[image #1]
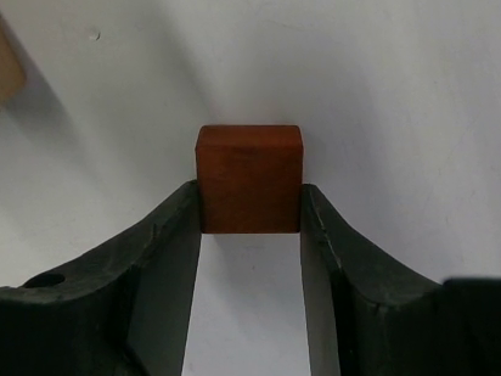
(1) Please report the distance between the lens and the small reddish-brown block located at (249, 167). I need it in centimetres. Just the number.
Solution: 13.4
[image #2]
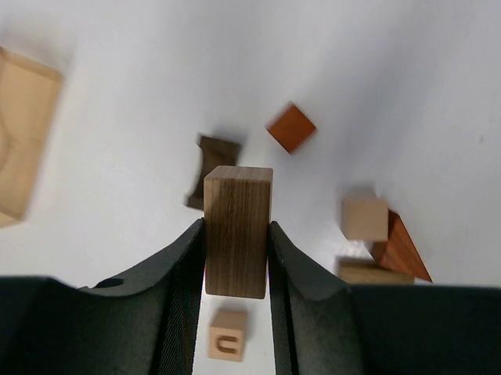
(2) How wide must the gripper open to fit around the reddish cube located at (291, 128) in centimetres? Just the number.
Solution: 3.1
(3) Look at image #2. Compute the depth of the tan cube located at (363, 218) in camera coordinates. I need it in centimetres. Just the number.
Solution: 23.5
